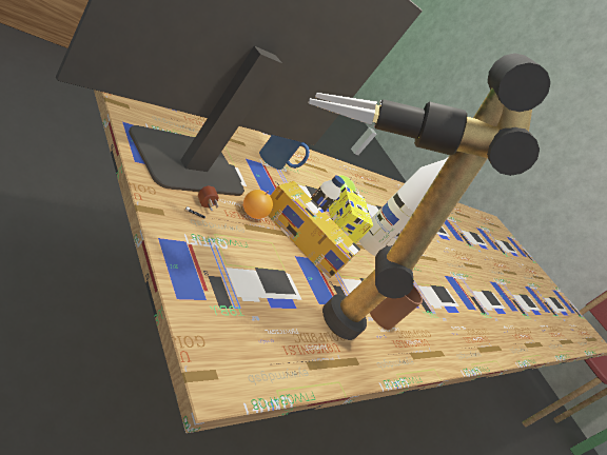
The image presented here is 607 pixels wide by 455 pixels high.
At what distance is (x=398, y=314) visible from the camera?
0.966 metres

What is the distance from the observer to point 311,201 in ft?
3.387

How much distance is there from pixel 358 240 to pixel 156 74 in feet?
2.012

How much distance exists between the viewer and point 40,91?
6.101 feet

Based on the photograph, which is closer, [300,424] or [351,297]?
[351,297]

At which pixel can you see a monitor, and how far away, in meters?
(232, 54), 0.807 meters

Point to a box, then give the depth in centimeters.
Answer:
(351, 214), 111.6 centimeters

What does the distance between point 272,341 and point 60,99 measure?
1627mm

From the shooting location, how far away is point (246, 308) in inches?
30.46

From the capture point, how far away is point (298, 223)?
38.95 inches

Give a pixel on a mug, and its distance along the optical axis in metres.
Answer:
[281, 152], 1.172 metres

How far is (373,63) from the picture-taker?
102.2 centimetres

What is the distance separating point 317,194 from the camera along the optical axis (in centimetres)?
113.2

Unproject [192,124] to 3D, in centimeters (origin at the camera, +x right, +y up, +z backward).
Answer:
(-25.6, 23.7, -109.4)

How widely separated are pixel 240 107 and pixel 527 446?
2.195 m

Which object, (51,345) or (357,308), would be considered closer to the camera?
(357,308)

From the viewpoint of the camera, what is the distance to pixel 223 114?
0.869 meters

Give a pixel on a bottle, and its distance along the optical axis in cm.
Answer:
(328, 193), 111.7 cm

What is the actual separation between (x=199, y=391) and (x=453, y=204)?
0.457 m

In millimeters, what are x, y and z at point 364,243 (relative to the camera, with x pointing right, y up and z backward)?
(152, -41, -1195)

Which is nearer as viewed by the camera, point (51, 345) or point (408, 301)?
point (408, 301)
